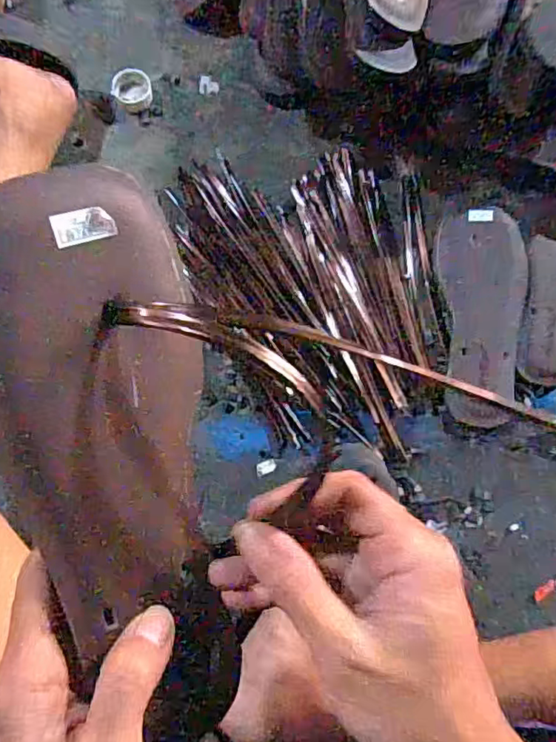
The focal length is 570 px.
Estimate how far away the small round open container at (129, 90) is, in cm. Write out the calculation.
Opposite edges: (132, 68), (132, 113)
True span: about 5.0 cm
Span in pixels = 113 - 68 = 45 px
Depth = focal length * true span / span in pixels = 570 * 5.0 / 45 = 63.3 cm
